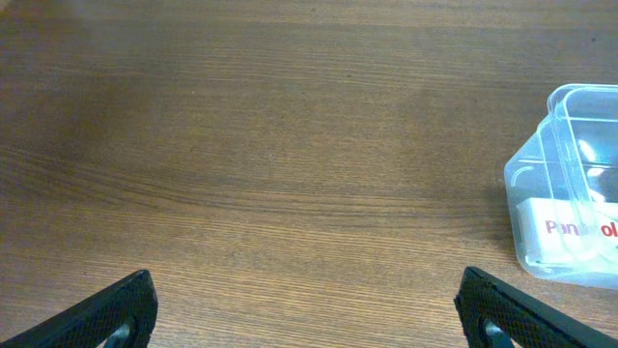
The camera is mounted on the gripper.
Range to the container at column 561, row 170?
Approximately 8.3 inches.
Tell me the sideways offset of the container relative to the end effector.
Close to 6.7 inches to the right.
